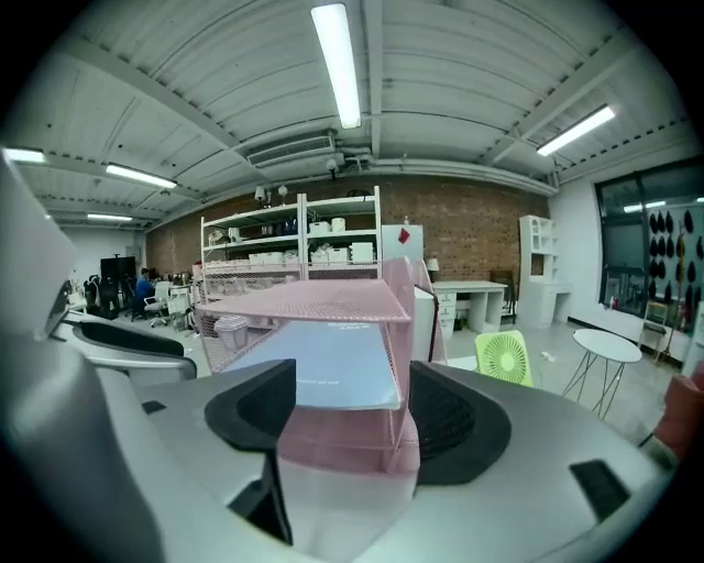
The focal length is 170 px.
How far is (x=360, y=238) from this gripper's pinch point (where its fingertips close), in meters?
2.24

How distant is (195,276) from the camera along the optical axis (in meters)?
2.53

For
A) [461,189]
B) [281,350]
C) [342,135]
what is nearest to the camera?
[281,350]

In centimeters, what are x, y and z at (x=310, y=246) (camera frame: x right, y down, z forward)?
(-55.6, -48.0, 230.5)

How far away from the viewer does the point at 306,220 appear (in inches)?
84.13

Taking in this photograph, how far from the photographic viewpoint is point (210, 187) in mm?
2751

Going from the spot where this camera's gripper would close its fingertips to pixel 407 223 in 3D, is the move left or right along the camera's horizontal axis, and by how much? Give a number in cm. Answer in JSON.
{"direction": "right", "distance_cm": 84.3}

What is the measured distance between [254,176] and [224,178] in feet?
2.23

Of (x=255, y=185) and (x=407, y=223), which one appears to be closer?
(x=407, y=223)

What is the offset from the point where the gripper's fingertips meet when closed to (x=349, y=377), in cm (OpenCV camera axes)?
(0.6, 5.1, 5.6)

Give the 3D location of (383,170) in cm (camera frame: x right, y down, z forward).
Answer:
(52.7, -172.2, 230.3)

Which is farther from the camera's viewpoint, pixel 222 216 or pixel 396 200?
pixel 222 216

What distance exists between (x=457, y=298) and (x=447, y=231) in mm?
1123

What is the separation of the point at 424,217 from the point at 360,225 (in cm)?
106.5

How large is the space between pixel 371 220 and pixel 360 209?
0.28 m

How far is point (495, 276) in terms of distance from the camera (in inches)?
92.94

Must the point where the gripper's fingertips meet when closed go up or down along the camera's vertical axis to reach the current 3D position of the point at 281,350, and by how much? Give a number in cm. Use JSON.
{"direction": "down", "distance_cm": 4.8}

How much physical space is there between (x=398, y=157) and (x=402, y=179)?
1.489 feet

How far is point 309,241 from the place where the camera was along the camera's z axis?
2.24 meters

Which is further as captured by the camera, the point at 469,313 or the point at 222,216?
the point at 222,216

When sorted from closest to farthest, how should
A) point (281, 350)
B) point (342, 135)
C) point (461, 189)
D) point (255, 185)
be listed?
point (281, 350), point (342, 135), point (461, 189), point (255, 185)

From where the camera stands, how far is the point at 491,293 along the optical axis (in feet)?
6.93

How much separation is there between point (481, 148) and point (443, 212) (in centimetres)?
130.9

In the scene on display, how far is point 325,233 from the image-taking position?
211.3 cm

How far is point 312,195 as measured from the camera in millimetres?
2676

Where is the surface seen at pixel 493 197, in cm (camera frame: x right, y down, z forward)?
(258.8, -150.0, 224.6)

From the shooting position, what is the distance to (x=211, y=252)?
2729mm
